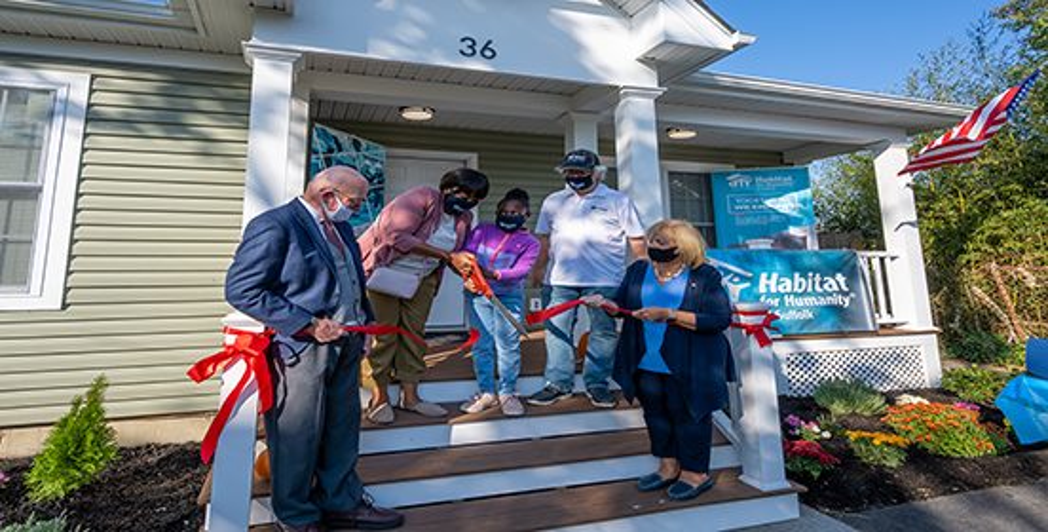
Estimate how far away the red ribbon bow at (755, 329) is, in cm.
285.2
